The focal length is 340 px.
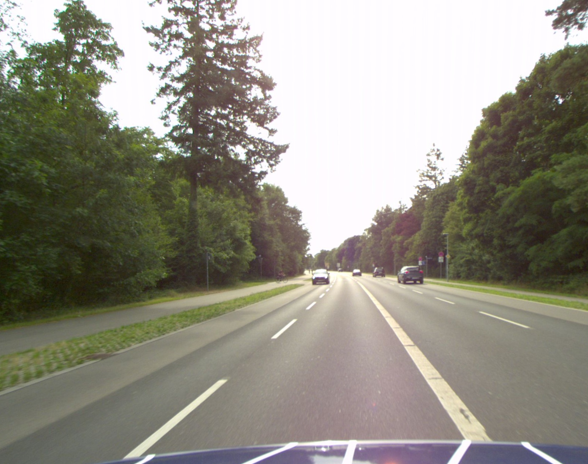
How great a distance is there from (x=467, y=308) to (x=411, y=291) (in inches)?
385

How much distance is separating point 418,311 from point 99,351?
9.65 m

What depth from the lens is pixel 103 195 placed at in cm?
1424

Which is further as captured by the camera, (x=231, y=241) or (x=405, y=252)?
(x=405, y=252)

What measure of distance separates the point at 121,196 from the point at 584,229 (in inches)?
918

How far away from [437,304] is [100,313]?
1413 cm

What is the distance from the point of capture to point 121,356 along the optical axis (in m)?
7.81

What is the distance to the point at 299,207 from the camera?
7719cm

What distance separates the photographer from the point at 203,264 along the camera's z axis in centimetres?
3054

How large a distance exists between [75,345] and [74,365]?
210 cm

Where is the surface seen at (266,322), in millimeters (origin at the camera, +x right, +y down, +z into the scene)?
(-859, 3083, 11438)

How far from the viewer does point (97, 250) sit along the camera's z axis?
1663 centimetres

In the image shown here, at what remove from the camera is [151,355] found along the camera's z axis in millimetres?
7665

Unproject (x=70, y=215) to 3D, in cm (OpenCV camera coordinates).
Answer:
(-882, -54, 1577)

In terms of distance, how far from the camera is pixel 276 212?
7084 centimetres

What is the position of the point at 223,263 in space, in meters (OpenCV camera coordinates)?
(-6.02, 2.94, 31.90)

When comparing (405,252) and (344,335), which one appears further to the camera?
(405,252)

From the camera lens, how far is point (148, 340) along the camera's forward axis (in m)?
9.35

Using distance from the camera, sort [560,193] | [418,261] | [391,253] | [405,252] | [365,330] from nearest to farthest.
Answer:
[365,330]
[560,193]
[418,261]
[405,252]
[391,253]

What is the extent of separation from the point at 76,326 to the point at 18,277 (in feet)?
7.17

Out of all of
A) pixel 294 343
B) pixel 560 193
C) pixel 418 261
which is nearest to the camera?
pixel 294 343

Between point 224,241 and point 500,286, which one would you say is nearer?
point 500,286

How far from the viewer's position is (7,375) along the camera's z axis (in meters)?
6.68
